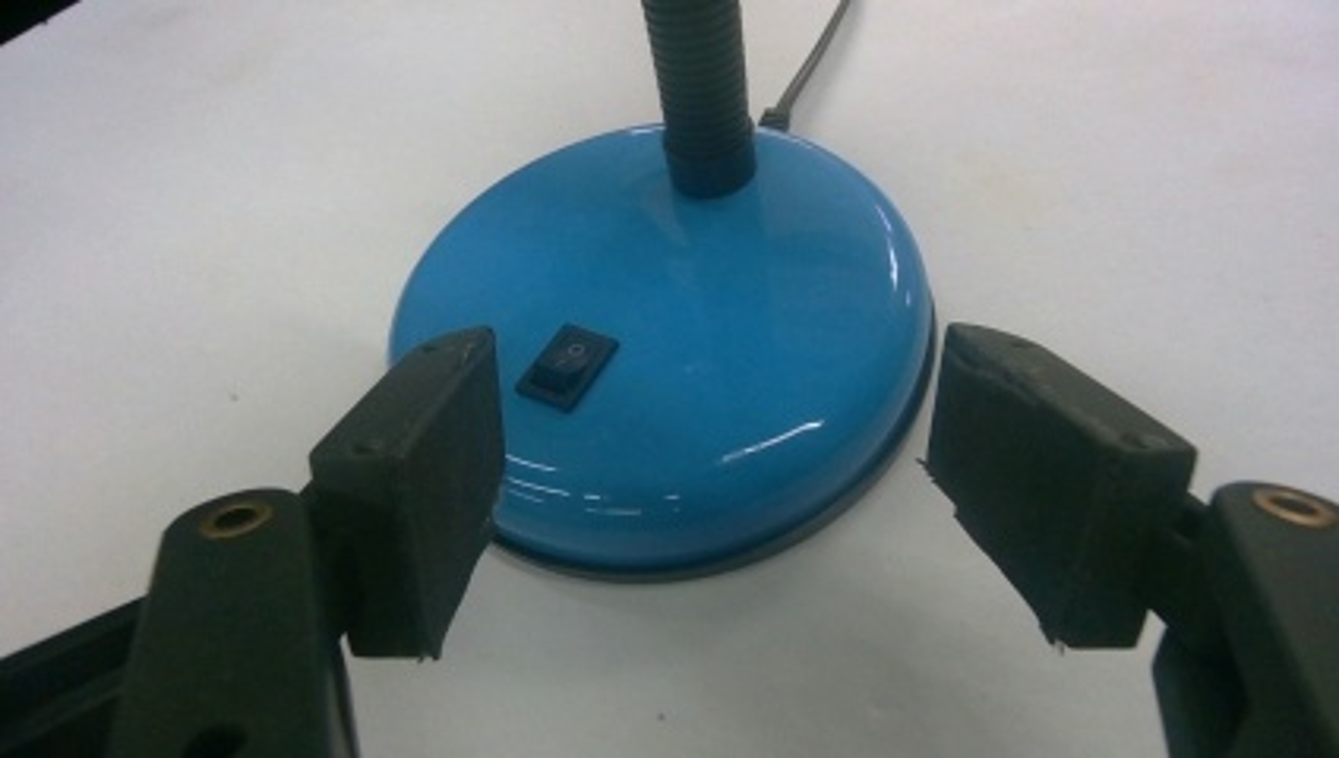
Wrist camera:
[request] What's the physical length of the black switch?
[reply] 0.019 m
